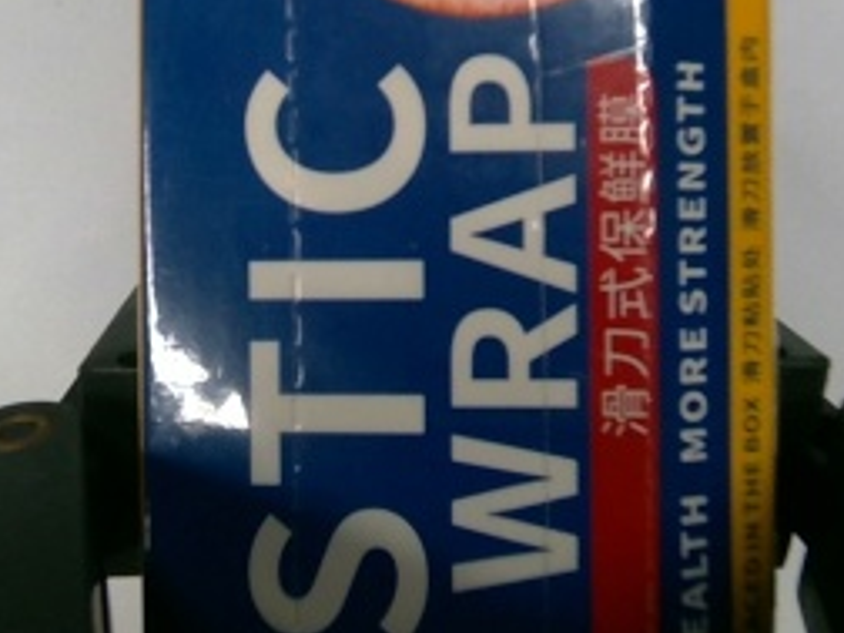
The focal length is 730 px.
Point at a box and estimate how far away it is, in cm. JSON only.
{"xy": [460, 296], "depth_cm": 5.3}
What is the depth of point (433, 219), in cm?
5.3
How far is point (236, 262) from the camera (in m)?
0.05
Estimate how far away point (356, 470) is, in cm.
5.3
